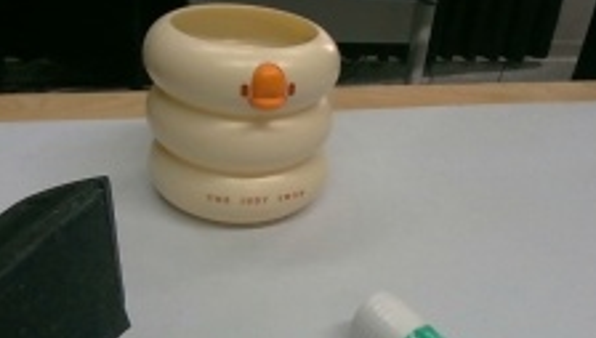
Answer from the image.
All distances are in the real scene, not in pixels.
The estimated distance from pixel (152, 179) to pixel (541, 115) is 35.4 cm.
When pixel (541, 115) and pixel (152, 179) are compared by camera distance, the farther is pixel (541, 115).
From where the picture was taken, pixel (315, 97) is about 29.7 cm away.
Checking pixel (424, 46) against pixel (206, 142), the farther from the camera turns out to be pixel (424, 46).
